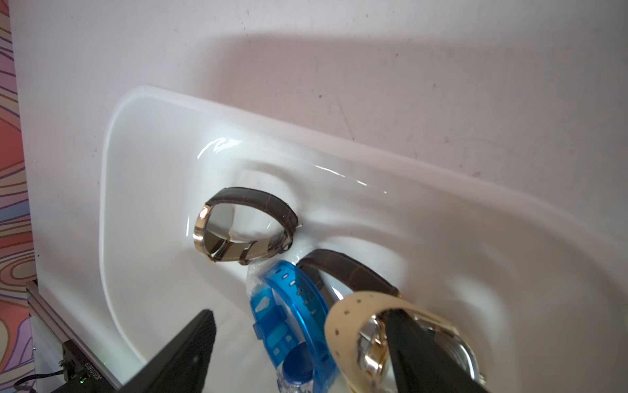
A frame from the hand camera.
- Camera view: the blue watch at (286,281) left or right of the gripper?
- left
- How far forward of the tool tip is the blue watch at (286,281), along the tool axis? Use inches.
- around 1.2 in
